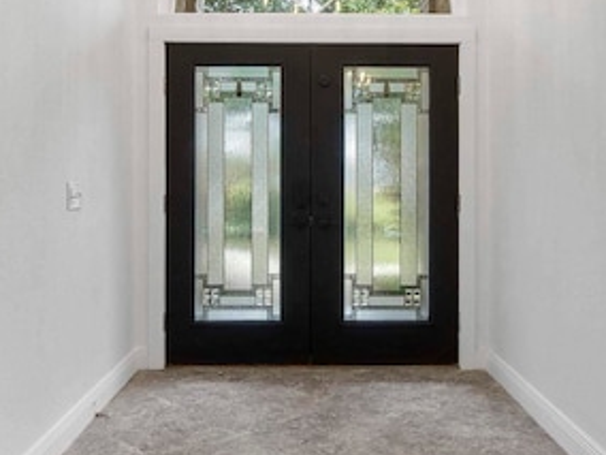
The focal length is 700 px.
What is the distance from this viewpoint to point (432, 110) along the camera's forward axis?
4.28 m

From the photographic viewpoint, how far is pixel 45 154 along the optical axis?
114 inches

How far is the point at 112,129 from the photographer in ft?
12.6

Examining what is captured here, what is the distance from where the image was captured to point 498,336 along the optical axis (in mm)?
4181

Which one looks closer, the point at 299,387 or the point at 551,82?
the point at 551,82

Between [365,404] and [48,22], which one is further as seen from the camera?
[365,404]

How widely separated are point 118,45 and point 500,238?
245 cm

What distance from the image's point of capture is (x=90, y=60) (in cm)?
342

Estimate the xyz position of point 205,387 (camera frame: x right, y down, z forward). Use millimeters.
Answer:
(-540, 884, 4016)

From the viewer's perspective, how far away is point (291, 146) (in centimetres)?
429

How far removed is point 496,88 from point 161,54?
80.3 inches

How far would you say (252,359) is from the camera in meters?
4.44

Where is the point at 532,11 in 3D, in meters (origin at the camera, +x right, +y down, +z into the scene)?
(1.16, -1.09, 3.41)

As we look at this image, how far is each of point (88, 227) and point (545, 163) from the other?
7.32 ft

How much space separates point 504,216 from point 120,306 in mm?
2254

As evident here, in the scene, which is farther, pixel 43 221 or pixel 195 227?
pixel 195 227

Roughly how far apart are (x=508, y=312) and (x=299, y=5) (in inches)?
88.2

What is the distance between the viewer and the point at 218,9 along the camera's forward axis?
14.4 feet

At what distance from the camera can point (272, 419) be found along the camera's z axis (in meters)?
3.51

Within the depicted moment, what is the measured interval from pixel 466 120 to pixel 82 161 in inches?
90.3

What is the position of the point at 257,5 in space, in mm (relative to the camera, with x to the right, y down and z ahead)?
(-290, -1416, 4345)
